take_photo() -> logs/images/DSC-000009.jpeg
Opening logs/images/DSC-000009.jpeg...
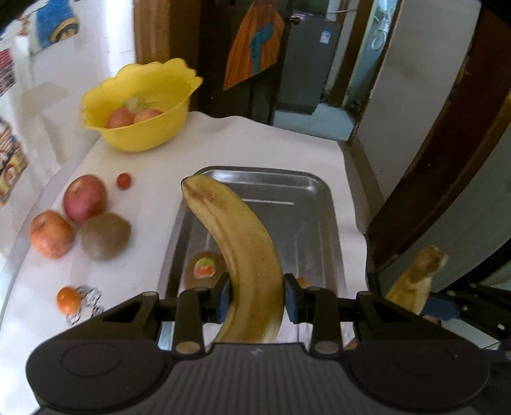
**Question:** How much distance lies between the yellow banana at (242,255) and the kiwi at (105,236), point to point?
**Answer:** 184 mm

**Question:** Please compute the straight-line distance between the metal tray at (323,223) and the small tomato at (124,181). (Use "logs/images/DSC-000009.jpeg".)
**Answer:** 292 mm

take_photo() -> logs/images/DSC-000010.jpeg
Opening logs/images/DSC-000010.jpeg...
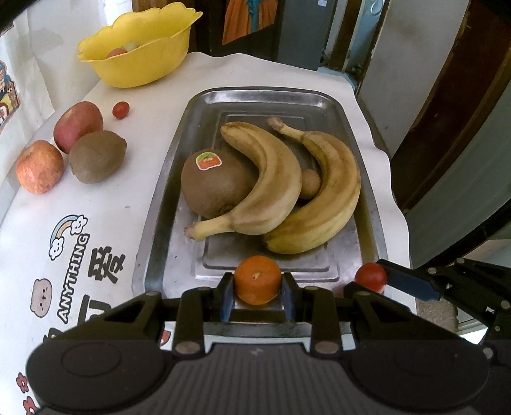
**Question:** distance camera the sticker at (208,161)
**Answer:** 171 mm

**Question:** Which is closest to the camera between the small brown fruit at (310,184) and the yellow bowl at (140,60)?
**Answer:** the small brown fruit

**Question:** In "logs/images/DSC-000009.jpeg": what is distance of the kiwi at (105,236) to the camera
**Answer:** 228 mm

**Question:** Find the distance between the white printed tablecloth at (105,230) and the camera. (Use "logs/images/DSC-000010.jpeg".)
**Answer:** 188 mm

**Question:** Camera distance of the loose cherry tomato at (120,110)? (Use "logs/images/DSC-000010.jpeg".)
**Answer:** 259 mm

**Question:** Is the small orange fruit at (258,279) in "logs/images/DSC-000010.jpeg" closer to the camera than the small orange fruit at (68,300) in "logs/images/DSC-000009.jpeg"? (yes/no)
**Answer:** yes

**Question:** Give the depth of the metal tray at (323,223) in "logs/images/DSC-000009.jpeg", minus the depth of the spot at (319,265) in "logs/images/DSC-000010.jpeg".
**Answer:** 121 mm

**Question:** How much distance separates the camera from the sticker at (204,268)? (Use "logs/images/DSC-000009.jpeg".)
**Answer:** 211 mm

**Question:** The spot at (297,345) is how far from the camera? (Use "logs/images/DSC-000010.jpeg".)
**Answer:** 60 mm

